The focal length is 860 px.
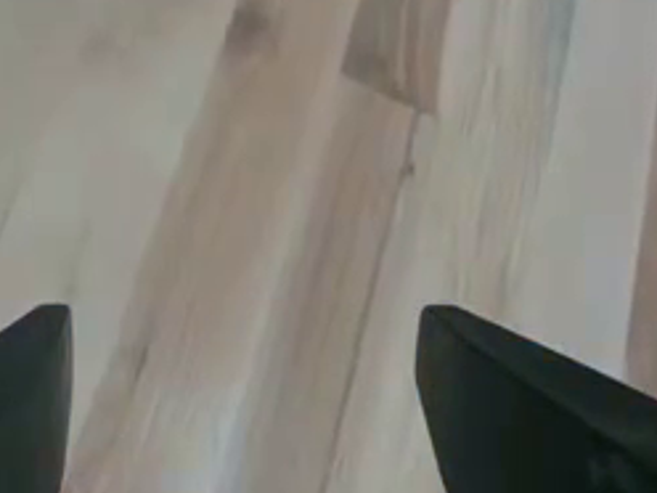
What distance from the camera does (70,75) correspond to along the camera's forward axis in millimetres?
268

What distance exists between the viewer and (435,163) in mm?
320

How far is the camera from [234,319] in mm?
274

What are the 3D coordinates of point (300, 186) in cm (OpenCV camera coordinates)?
(-1.0, -2.0, 29.5)

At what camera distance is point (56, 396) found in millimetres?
91

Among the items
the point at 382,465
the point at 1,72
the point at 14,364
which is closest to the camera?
the point at 14,364

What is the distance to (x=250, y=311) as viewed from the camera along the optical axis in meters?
0.277

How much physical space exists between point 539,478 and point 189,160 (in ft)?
0.692

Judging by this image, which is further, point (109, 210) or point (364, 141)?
point (364, 141)

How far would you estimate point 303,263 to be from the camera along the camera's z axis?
0.946 ft

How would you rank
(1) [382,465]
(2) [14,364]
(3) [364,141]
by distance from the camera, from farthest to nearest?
(3) [364,141], (1) [382,465], (2) [14,364]

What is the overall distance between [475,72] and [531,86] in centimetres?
2.4

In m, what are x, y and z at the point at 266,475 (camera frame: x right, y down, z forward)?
(-0.020, 0.069, 0.267)

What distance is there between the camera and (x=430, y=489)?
0.951 feet

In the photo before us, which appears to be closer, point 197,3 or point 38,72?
point 38,72

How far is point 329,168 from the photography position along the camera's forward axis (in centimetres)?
30.1

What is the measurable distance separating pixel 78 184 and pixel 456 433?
190 millimetres

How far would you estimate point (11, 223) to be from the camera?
0.818 feet

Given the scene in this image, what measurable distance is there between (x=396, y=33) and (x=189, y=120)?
9.1 cm

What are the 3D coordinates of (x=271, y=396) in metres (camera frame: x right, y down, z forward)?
(-0.019, 0.046, 0.274)

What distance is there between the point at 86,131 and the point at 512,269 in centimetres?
15.8

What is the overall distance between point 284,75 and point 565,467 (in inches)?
9.37
